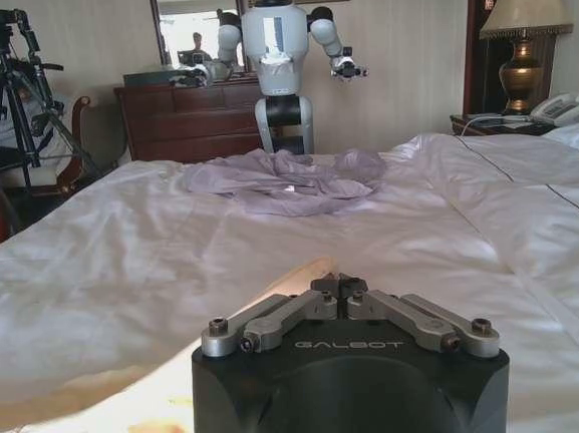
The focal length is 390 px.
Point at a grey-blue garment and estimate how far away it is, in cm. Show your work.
Position in the image: (282, 182)
Opposite edges: (185, 182), (377, 182)
Apparent span = 377 - 185 = 192 px
Real span ≈ 57.1 cm
Distance from the camera = focal length × real span / apparent span = 390 × 57.1 / 192 = 116.0 cm
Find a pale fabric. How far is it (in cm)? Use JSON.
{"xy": [118, 278], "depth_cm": 68.1}
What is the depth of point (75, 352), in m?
0.50
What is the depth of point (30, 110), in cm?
191.9
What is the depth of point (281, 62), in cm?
169.2
